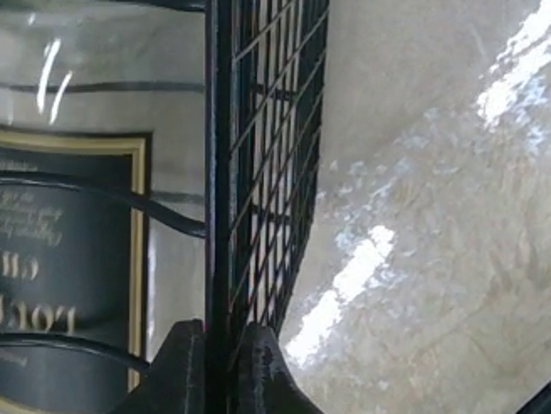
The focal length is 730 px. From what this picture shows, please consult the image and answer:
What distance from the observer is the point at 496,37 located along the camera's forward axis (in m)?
0.237

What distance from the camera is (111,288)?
174 mm

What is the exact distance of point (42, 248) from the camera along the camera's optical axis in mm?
169

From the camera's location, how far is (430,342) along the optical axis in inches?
11.14

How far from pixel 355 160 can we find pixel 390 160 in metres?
0.012

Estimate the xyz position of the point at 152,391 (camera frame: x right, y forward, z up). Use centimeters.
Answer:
(-1.8, 10.6, -2.7)

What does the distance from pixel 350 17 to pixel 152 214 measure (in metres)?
0.108

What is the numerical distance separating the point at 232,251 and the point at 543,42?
0.523ft

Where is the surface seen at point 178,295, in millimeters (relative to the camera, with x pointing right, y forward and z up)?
(-25, 185, -23)

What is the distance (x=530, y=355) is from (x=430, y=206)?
73 millimetres

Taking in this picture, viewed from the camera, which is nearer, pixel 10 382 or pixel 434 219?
pixel 10 382

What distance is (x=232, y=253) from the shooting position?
0.117 m

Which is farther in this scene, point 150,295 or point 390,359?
point 390,359

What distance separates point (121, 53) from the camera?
0.160m

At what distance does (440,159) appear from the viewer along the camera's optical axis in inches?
10.02

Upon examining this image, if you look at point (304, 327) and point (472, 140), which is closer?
point (472, 140)

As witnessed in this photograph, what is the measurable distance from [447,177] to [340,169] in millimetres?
37

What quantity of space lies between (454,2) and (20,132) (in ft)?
0.464

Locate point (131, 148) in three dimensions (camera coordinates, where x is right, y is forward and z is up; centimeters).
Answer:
(-3.3, 16.6, 1.3)

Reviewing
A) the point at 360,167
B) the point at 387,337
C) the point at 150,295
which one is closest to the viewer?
the point at 150,295

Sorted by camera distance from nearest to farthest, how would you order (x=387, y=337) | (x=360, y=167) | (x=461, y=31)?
(x=461, y=31)
(x=360, y=167)
(x=387, y=337)

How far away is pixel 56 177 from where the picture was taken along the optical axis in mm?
163

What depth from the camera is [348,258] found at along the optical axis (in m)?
0.274
